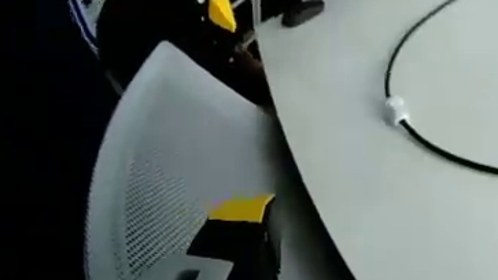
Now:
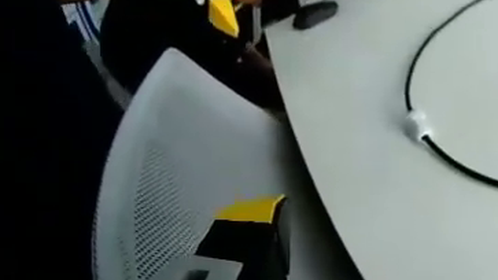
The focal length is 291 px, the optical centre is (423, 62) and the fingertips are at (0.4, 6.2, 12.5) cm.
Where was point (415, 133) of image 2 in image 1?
[393, 118]
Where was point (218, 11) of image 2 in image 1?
[218, 9]
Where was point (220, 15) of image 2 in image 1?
[219, 12]
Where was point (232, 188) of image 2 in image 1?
[222, 182]
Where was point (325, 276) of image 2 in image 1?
[316, 273]
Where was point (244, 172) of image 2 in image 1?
[234, 163]
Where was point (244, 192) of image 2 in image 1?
[234, 187]
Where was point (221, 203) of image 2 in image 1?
[212, 200]
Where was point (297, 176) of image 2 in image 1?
[284, 169]
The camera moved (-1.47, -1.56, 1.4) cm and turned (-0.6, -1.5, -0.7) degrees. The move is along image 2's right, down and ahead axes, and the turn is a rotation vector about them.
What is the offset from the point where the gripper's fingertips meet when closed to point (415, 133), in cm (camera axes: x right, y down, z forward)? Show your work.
Match in image 1: (393, 118)
Lens distortion: small
With the camera's turn undone = (393, 118) rotated by (0.6, 1.5, 0.7) degrees = (400, 114)
Parallax in y = 114 − 133 = -19 px
Pixels from centre = 114 − 62 = 52 px
Depth = (focal length × move down − pixels from centre × move ahead) ÷ parallax = (291 × (-1.56) − 52 × 1.4) ÷ (-19) = (-453.96 − 72.8) ÷ (-19) = -526.76 ÷ (-19) = 27.7 cm
Right of the camera ≈ -0.7 cm
Down from the camera ≈ 6.9 cm
From the fingertips = (right, down, depth) − fingertips = (-0.7, 6.9, 27.7) − (0.4, 6.2, 12.5) = (-1.1, 0.7, 15.2) cm
Would the fingertips close on that exact spot? no
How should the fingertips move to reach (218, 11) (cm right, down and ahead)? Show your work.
Match in image 1: (218, 9)
Lens distortion: too large to triangulate
Depth ≈ 22.9 cm
Right of the camera ≈ -19.9 cm
Down from the camera ≈ -4.9 cm
From the fingertips = (right, down, depth) − fingertips = (-19.9, -4.9, 22.9) − (0.4, 6.2, 12.5) = (-20.3, -11.1, 10.4) cm
Would the fingertips close on that exact spot? no
